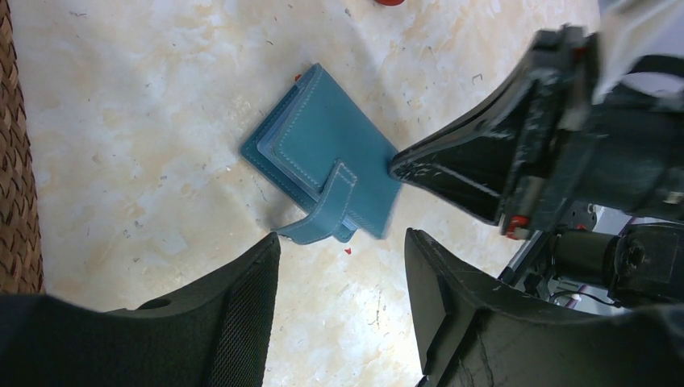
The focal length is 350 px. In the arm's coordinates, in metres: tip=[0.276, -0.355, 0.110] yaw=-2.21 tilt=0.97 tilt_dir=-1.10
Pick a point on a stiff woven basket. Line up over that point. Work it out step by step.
Stiff woven basket: at (20, 231)
Going straight down, the gripper lands at: (269, 218)
Offset right in the image ≈ -0.115 m
Offset up in the image ≈ 0.005 m (as if seen from straight overhead; perspective puts the point's pixel below the landing spot)
Image right, in the arm's axes = (cos(yaw), sin(yaw)) = (cos(-2.21), sin(-2.21)) = (-0.597, -0.803)
Image up, in the arm's axes = (-sin(yaw), cos(yaw)) = (0.803, -0.597)
Move = offset right * image right + offset up * image up = -0.115 * (-0.597, -0.803) + 0.005 * (0.803, -0.597) = (0.073, 0.089) m
New position = tip + move = (0.276, -0.355) + (0.073, 0.089) = (0.349, -0.266) m
Distance to move = sqrt(0.073^2 + 0.089^2) = 0.115 m
Lined up already (within 0.02 m)? 0.115 >= 0.02, so no
